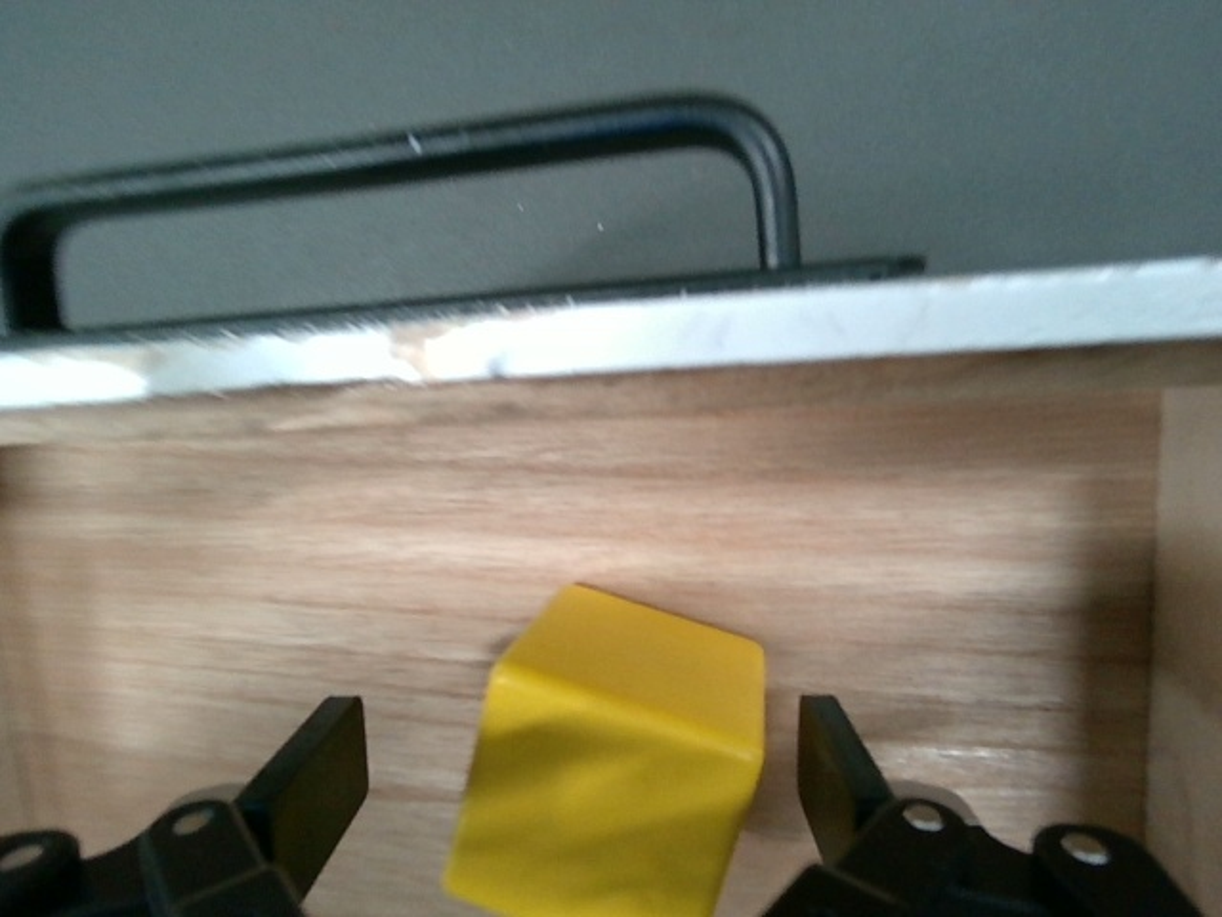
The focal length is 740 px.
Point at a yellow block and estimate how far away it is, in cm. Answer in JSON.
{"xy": [617, 765], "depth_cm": 12.6}
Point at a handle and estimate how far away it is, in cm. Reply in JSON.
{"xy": [44, 211], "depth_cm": 14.4}
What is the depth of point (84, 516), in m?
0.189
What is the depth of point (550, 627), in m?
0.147
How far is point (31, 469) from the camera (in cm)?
18.9
